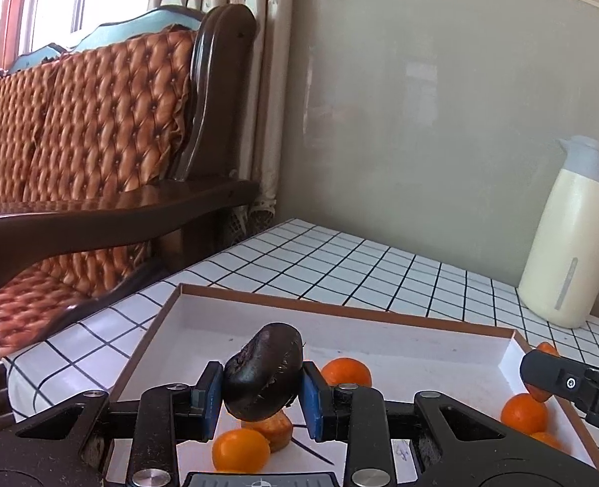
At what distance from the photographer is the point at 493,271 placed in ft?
2.00

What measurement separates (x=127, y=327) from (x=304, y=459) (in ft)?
0.67

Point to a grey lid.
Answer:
(592, 159)

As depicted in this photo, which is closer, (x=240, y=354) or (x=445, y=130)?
(x=240, y=354)

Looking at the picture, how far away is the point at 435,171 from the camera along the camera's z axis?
0.62 meters

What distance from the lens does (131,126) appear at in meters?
0.60

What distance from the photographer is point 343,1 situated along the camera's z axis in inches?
23.85

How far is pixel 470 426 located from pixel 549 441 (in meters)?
0.21

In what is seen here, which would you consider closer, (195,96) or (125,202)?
(125,202)

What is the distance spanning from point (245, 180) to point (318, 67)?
0.864ft

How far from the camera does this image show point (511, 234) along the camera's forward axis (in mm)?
583

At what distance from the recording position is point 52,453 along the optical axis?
0.175ft

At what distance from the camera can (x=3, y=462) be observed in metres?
0.05

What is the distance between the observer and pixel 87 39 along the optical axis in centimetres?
72.9

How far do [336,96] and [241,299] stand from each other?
1.610 ft

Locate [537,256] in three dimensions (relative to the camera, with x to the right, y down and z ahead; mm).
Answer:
(357, 10, 477)

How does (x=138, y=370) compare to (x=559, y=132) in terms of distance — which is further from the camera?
(x=559, y=132)

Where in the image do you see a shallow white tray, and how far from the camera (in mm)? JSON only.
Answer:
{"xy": [362, 335], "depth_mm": 325}

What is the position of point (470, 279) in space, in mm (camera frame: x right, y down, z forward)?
(279, 52, 564)
